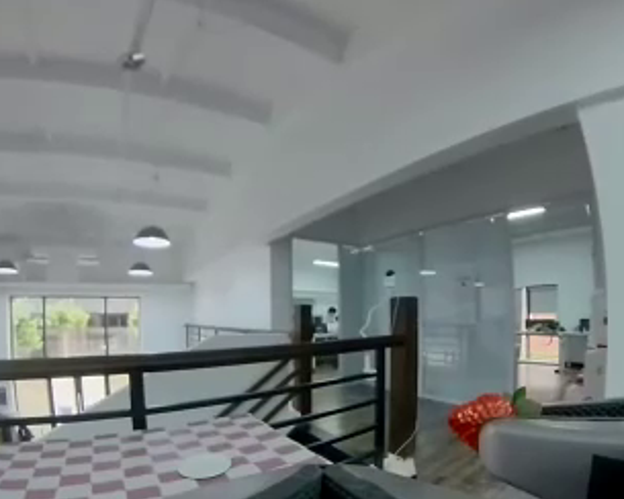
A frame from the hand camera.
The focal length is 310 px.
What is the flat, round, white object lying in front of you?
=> It looks like a small plate.
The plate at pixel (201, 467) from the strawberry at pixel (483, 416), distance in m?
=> Roughly 0.86 m.
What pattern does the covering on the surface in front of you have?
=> It has a checkered pattern of pinkish and white squares.
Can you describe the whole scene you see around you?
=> I am in a bright indoor space with a high white ceiling, hanging lamps and large windows in the distance. A dark railing runs across the view, with glass-walled rooms behind it. In front of me is a surface covered by a cloth, and parts of a gripper show along the bottom and right edges.
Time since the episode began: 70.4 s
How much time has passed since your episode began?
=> 70.4 s
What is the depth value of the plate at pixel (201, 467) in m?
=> Roughly 0.68 m.
